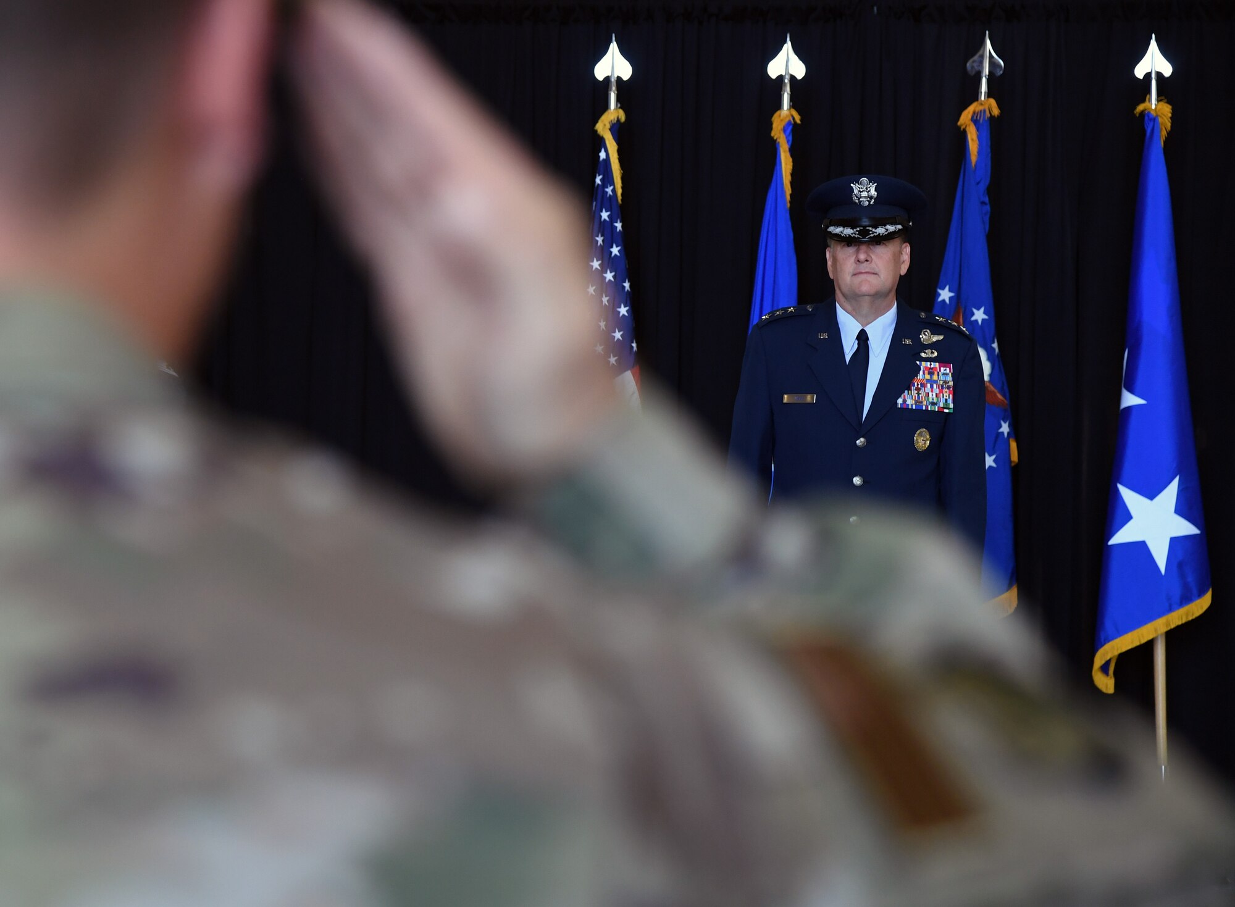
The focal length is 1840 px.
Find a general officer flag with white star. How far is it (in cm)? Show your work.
Pixel: (1152, 444)
Opposite edges: (1113, 691), (1162, 103)
Size in the image = sqrt((1162 - 1113)^2 + (691 - 103)^2) = 590 px
True size ≈ 132.6 cm
Depth = focal length * true size / size in the image = 1840 * 132.6 / 590 = 413.5 cm
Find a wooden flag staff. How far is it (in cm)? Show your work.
Pixel: (1151, 72)
Opposite edges: (1151, 35), (1163, 782)
Size in the image = sqrt((1163 - 1151)^2 + (782 - 35)^2) = 747 px
True size ≈ 172.2 cm
Depth = focal length * true size / size in the image = 1840 * 172.2 / 747 = 424.2 cm
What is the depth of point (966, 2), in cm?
435.4
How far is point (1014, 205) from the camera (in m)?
4.321
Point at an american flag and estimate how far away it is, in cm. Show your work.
Pixel: (612, 275)
Opposite edges: (600, 121), (632, 405)
Size in the image = sqrt((632 - 600)^2 + (405 - 121)^2) = 286 px
True size ≈ 67.2 cm
Depth = focal length * true size / size in the image = 1840 * 67.2 / 286 = 432.3 cm
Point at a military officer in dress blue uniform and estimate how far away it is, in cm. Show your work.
Pixel: (866, 376)
Opposite edges: (836, 179), (880, 494)
Size in the image = sqrt((880 - 836)^2 + (494 - 179)^2) = 318 px
True size ≈ 64.6 cm
Depth = focal length * true size / size in the image = 1840 * 64.6 / 318 = 373.8 cm
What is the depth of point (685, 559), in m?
1.715
